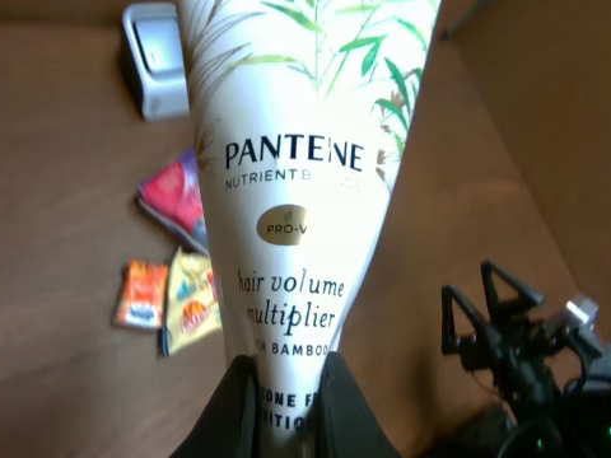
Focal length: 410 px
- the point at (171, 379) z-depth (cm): 48
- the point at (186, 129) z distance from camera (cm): 60
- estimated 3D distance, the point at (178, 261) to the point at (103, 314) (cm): 11
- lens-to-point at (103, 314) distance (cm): 46
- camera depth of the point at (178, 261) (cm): 50
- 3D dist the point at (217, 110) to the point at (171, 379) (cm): 47
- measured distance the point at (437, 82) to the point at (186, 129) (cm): 64
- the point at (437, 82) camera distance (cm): 98
